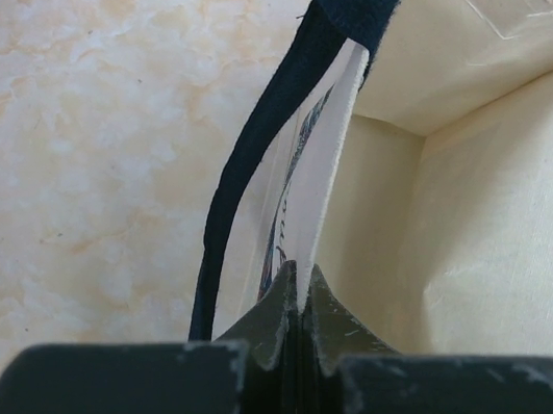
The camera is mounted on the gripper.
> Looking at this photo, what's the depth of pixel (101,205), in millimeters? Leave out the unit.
338
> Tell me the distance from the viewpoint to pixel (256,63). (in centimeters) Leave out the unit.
37.0
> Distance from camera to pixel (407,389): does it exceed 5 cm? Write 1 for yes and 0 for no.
0
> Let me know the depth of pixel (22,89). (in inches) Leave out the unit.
13.6
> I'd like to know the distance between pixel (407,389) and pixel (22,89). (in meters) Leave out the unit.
0.397
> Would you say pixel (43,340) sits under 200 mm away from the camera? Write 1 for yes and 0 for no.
0
